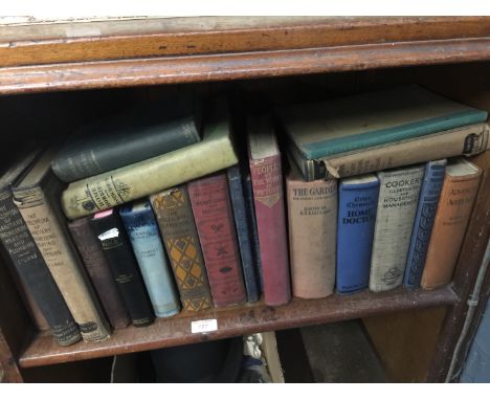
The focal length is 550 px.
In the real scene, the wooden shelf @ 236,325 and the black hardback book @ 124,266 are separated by 7.9 inches, point to point.
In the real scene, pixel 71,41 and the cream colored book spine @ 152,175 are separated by 7.8 inches, point to point.
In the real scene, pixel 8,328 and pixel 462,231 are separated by 27.5 inches, point to point.
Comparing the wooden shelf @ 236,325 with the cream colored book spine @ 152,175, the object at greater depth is the wooden shelf.
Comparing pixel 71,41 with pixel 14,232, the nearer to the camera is pixel 71,41.
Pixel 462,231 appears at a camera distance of 33.0 inches.
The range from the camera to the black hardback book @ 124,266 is 31.8 inches.
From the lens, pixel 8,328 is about 32.2 inches away.
